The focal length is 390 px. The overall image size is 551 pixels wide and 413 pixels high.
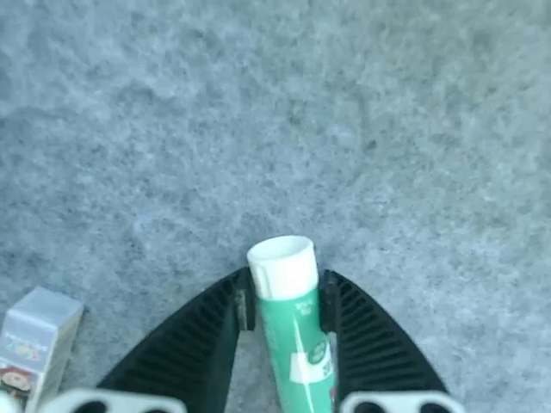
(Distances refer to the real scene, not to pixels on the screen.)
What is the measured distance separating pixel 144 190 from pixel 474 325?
0.385 ft

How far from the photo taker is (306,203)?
11.9 centimetres

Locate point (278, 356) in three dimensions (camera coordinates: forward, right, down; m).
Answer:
(0.113, -0.002, 0.043)

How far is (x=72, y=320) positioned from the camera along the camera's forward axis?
123mm

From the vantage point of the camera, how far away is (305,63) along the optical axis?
0.107 m

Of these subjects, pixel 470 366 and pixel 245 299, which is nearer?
pixel 245 299

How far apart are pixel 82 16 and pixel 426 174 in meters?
0.106

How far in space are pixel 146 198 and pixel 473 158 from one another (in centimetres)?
9.9

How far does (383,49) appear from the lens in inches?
4.20

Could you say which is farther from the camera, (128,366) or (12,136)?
(12,136)

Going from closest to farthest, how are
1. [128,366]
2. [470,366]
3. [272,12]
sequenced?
[128,366] → [272,12] → [470,366]

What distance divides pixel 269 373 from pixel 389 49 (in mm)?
112

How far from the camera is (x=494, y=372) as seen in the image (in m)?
0.139

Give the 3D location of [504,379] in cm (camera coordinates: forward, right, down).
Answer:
(14.0, 7.9, 6.2)

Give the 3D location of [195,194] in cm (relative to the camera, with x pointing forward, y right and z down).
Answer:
(11.8, -2.8, -0.4)

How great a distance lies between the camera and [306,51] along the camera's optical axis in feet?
0.349

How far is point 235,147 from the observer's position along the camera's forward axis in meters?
0.114

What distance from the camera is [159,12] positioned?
0.339ft

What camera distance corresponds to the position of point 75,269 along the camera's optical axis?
12.5cm

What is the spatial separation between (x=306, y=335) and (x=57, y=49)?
10.4 cm

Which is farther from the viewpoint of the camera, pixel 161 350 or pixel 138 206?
pixel 138 206

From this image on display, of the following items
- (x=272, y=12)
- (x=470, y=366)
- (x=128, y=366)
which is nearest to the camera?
(x=128, y=366)

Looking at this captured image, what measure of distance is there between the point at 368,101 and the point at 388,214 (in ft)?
0.115
